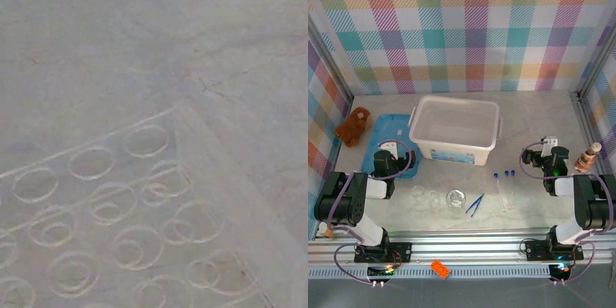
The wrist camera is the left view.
Operator: how far is it pixel x=86, y=298 to pixel x=262, y=175
[inches]
Robot: 3.2
Operator: What is the depth value of pixel x=128, y=21? [inches]
Robot: 11.8
Operator: How far away from the viewer does pixel x=159, y=8 sit? [inches]
Robot: 12.0
